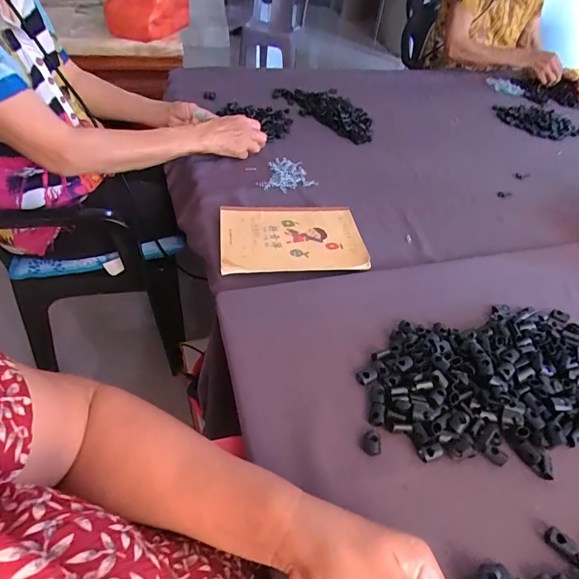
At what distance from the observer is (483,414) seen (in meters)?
0.39

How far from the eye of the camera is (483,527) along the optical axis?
326mm

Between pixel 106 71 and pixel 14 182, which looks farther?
pixel 106 71

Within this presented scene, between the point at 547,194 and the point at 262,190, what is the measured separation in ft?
1.93

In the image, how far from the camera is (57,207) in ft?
2.15

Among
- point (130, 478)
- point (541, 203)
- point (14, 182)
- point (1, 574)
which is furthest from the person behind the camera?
point (541, 203)

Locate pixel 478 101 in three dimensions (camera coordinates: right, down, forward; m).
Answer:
(0.573, -0.569, 1.176)

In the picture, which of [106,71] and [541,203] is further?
[106,71]

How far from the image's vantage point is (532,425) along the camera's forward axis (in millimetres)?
378

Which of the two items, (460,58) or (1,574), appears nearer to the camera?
(1,574)

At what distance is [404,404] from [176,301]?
0.59 metres

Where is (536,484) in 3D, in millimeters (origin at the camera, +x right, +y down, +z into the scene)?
(225, 178, 354)

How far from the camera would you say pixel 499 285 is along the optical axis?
531 mm

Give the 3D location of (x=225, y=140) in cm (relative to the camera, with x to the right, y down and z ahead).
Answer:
(-11.4, -26.8, 69.6)

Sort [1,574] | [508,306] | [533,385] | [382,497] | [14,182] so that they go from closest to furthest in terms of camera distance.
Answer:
[1,574], [382,497], [533,385], [508,306], [14,182]

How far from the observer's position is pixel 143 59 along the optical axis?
4.759 feet

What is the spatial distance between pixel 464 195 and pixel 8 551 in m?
0.82

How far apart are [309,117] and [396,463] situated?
879mm

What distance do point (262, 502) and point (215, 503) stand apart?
0.111ft

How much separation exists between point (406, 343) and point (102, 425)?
1.014ft

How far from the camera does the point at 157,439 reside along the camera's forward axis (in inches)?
11.51

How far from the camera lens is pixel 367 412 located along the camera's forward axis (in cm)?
38.1

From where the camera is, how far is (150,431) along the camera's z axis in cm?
29.6
